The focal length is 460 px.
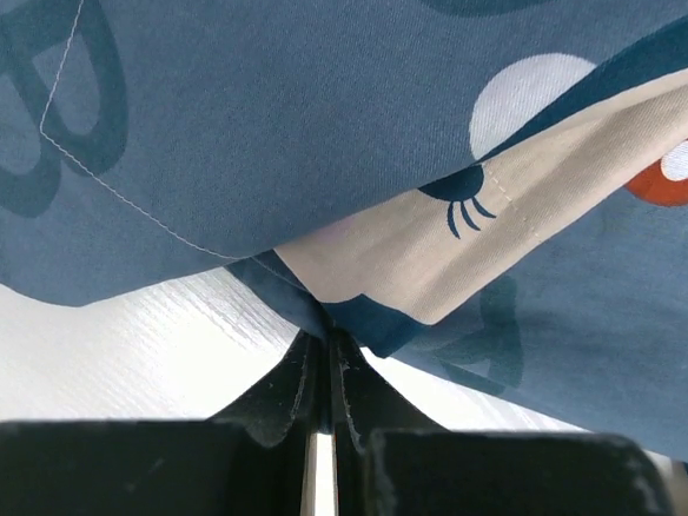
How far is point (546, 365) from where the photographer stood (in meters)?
0.14

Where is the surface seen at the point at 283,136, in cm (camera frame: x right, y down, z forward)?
(-1.3, -2.6, 10.0)

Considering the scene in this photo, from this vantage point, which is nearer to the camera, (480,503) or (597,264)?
(480,503)

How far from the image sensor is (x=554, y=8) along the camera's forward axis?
0.285 feet

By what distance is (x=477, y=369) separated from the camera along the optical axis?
5.76 inches

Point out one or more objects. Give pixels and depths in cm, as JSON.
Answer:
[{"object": "blue cartoon-print cloth placemat", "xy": [266, 110], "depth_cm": 9.9}]

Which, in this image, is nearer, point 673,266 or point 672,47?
point 672,47

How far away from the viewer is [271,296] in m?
0.13

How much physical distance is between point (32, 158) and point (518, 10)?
11.8cm

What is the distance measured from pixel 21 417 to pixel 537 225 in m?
0.18

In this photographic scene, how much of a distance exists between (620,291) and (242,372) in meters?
0.12

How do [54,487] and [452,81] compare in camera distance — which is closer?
[54,487]

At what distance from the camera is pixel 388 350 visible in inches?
5.00

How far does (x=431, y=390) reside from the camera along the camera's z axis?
15.9 cm

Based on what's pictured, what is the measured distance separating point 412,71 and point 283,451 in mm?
76

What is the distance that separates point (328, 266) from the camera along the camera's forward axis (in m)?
0.12

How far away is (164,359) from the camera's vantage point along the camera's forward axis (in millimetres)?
150

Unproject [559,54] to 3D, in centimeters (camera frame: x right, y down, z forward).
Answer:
(4.2, -3.9, 9.0)
